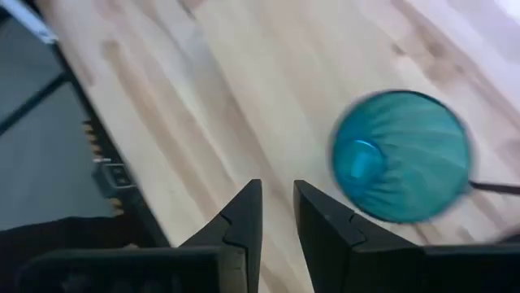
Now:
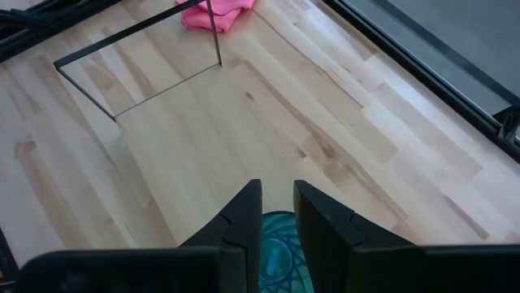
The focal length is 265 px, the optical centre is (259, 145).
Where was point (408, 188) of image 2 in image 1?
out of view
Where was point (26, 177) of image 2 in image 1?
[114, 74]
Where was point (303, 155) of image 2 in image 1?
[400, 53]
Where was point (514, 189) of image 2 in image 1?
out of view
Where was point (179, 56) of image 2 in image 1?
out of view
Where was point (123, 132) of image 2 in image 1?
[198, 24]
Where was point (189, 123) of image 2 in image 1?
[269, 12]
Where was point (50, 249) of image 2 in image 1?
[142, 140]
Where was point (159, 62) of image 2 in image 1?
out of view
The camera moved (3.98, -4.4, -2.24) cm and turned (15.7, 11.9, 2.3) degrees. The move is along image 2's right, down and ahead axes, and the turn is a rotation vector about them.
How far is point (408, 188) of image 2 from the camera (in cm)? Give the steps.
Match in image 1: out of view, so can't triangulate
Depth ≈ 43.9 cm
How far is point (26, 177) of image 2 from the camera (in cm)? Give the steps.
Match in image 1: (114, 74)
Lens distortion: small
Without the rotation = (114, 74) rotated by (-15.7, -11.9, -2.3) degrees = (37, 151)
Disparity in y = 151 − 177 = -26 px
Pixels from centre = 151 − 145 = 6 px
Depth = (focal length × move down − pixels from centre × move ahead) ÷ disparity = (265 × (-4.4) − 6 × (-2.24)) ÷ (-26) = (-1166 − (-13.44)) ÷ (-26) = -1152.56 ÷ (-26) = 44.3 cm
